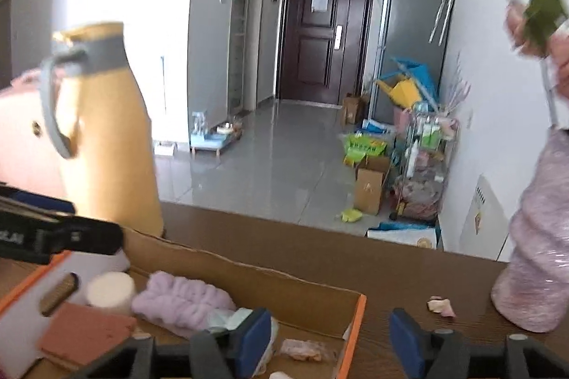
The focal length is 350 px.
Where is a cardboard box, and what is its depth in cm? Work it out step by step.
Pixel: (372, 172)
Edge pixels: (356, 180), (384, 187)
Apparent size = √((384 − 356)² + (187 − 180)²) = 29 px
True size ≈ 17.1 cm
Depth = focal length × true size ÷ apparent size = 350 × 17.1 ÷ 29 = 206.4 cm
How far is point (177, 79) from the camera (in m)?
2.33
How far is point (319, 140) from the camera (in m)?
3.21
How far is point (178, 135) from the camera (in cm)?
259.3
